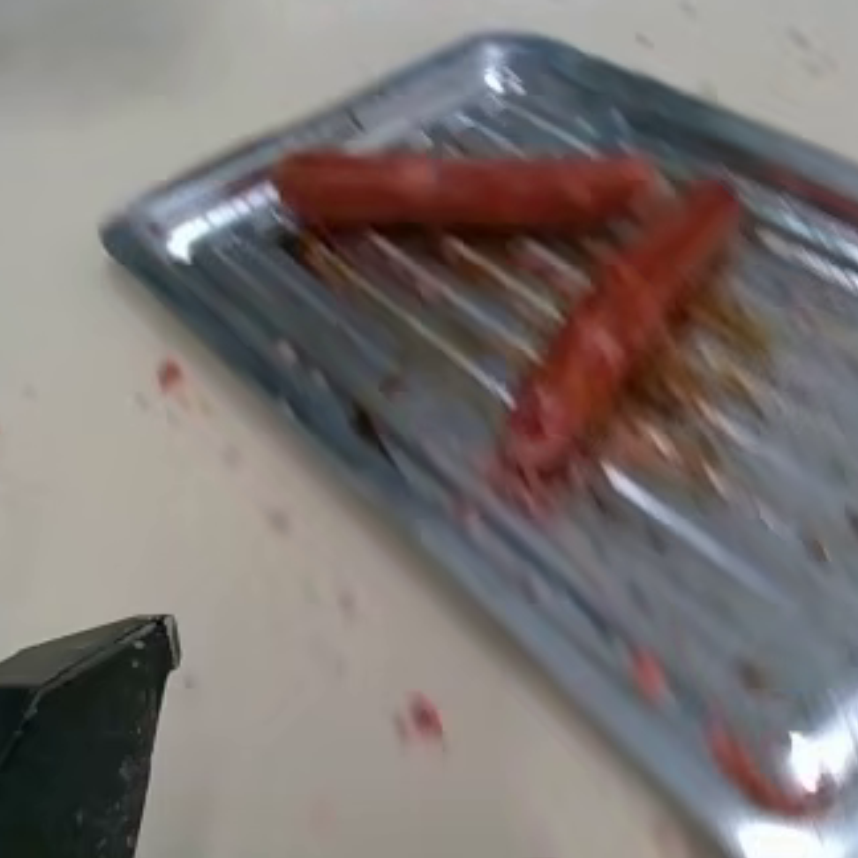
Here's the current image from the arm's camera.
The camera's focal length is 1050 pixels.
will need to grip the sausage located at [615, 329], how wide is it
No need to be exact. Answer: About 2 cm.
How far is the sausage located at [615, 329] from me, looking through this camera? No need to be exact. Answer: About 21 cm.
